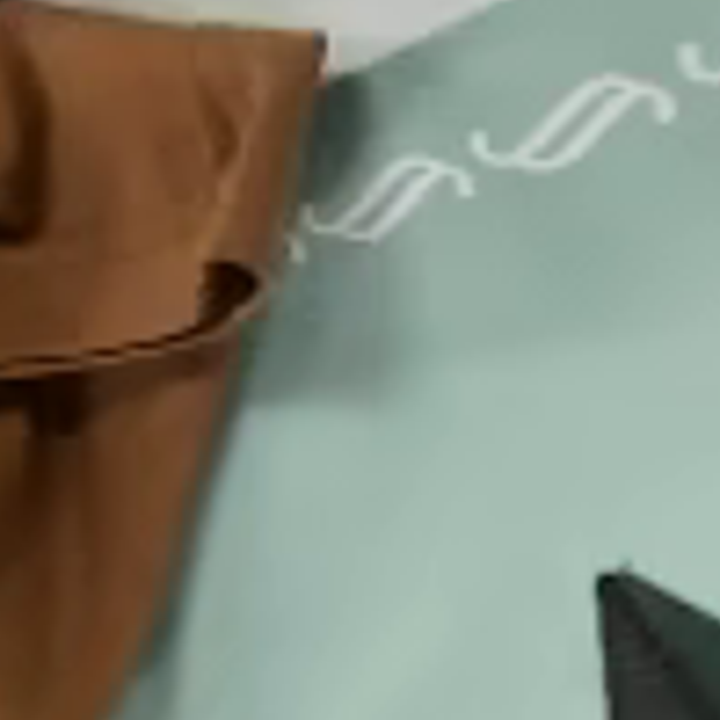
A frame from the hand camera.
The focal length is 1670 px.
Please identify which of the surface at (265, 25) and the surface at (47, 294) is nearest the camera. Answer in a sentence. Between the surface at (265, 25) and the surface at (47, 294), the one that comes first in depth is the surface at (265, 25).
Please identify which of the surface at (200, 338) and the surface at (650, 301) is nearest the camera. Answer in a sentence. Between the surface at (200, 338) and the surface at (650, 301), the one that comes first in depth is the surface at (650, 301).
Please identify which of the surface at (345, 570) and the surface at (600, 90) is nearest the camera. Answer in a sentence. Between the surface at (345, 570) and the surface at (600, 90), the one that comes first in depth is the surface at (600, 90).
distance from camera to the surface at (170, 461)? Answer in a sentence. The range from the camera to the surface at (170, 461) is 30.9 cm.
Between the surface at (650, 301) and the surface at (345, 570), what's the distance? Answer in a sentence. The actual distance between the surface at (650, 301) and the surface at (345, 570) is close to 8.7 cm.
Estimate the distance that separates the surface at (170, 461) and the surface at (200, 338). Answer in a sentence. From the surface at (170, 461) to the surface at (200, 338) it is 4.2 cm.
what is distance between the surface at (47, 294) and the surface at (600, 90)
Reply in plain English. Straight-line distance, the surface at (47, 294) to the surface at (600, 90): 11.9 cm.
